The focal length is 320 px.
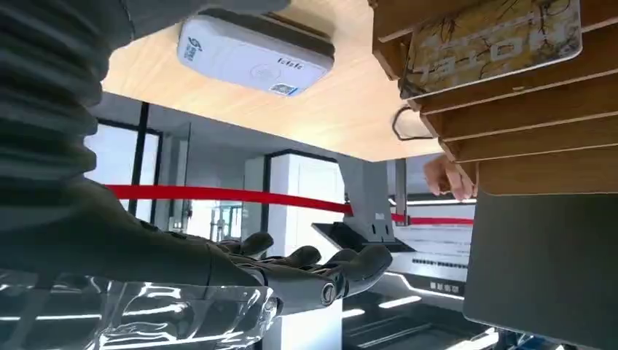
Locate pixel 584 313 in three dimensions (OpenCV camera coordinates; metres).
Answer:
(0.189, 0.093, 0.215)

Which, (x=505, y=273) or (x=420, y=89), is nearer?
(x=420, y=89)

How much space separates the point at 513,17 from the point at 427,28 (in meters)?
0.034

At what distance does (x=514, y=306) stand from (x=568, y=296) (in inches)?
1.41

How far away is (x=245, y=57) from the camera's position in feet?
0.901

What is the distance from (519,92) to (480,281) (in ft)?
0.605

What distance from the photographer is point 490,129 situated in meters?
0.175

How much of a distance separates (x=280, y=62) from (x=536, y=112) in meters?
0.200

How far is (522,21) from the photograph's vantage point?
0.106 meters

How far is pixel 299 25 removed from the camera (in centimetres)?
26.9

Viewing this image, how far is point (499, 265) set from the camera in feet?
0.873

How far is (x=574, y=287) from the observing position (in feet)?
0.737

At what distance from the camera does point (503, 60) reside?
0.106 meters

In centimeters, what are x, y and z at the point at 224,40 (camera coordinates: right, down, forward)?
(-6.8, -11.0, 25.2)

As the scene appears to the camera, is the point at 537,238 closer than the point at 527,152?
No

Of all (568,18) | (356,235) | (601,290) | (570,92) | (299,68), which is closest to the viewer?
(568,18)

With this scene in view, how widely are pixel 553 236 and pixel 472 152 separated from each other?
0.119m

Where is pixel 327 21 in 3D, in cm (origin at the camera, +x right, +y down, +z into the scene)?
(1.5, -13.1, 26.3)

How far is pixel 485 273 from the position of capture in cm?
27.0

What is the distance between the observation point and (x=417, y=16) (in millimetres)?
138

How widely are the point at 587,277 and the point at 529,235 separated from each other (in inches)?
1.84

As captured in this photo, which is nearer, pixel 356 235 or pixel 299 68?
pixel 299 68

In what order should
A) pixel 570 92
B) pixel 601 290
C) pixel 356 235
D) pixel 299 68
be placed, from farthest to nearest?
pixel 356 235 > pixel 299 68 > pixel 601 290 > pixel 570 92
